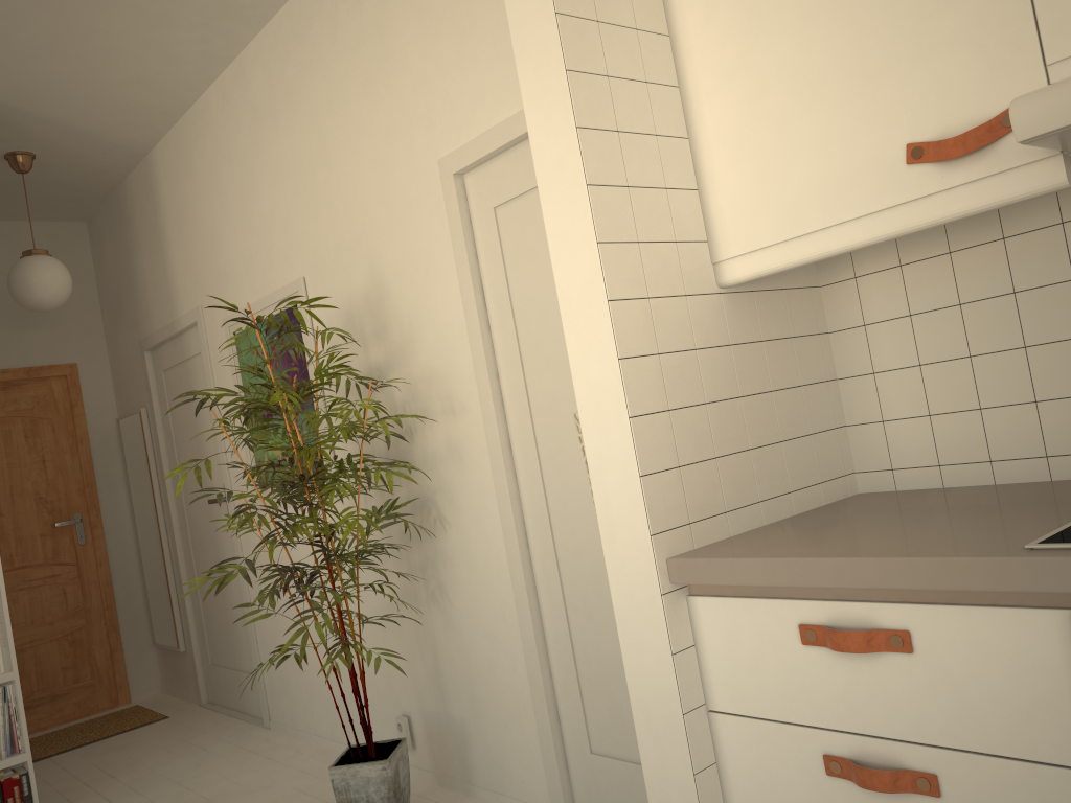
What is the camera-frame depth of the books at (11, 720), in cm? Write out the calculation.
Edges: (7, 684), (13, 755)
Real size parallel to the image plane ≈ 27.0 cm
Size in pixels = √((13 - 7)² + (755 - 684)²) = 71 px
Focal length ≈ 930 px
Distance = focal length × real size / size in pixels = 930 × 27.0 / 71 = 353.7 cm
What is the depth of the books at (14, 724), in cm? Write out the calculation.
Edges: (11, 684), (14, 754)
Real size parallel to the image plane ≈ 26.5 cm
Size in pixels = √((14 - 11)² + (754 - 684)²) = 70 px
Distance = focal length × real size / size in pixels = 930 × 26.5 / 70 = 352.1 cm
